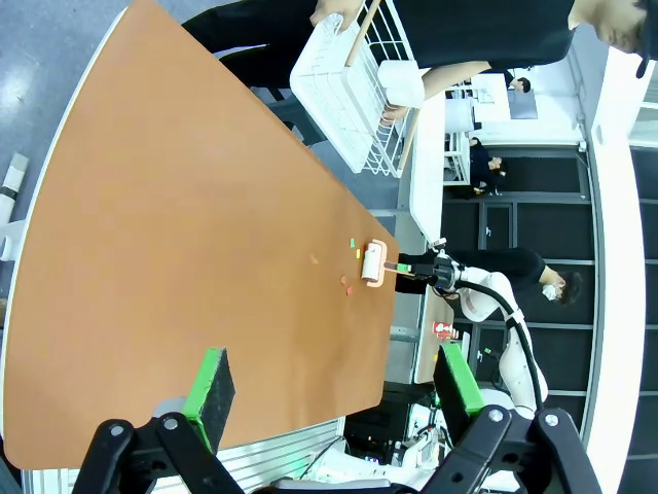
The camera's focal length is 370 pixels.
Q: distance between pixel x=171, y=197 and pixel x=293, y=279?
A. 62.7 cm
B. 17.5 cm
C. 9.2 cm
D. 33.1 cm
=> D
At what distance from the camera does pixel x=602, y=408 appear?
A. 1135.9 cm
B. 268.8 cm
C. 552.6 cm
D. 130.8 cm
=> B
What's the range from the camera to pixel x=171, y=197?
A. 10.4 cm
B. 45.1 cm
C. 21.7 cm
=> B
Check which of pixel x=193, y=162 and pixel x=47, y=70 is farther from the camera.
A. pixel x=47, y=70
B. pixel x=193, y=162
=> A
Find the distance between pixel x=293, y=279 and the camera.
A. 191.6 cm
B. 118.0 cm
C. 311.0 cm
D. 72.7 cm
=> D
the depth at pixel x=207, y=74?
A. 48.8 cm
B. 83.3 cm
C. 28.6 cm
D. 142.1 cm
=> A
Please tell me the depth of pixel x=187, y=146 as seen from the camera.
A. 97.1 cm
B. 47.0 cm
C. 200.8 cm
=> B
